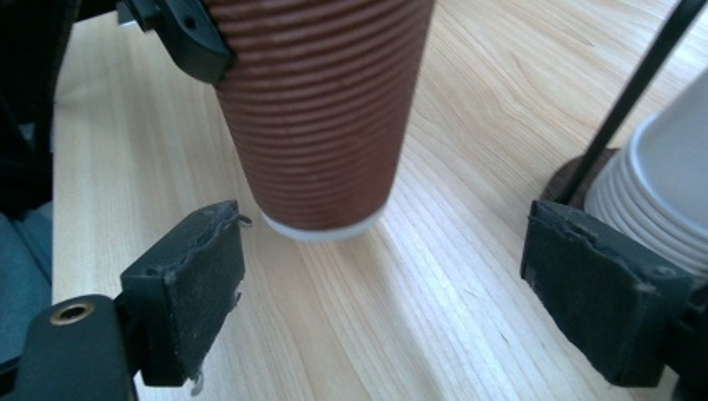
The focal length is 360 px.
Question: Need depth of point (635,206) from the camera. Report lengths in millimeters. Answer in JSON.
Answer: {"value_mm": 152}

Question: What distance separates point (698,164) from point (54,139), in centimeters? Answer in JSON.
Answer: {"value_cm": 39.0}

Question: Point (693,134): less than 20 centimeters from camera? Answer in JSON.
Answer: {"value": true}

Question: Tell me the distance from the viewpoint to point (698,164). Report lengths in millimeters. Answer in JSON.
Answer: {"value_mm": 127}

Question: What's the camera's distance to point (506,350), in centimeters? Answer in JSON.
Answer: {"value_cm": 16.9}

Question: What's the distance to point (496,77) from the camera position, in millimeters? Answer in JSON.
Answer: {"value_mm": 273}

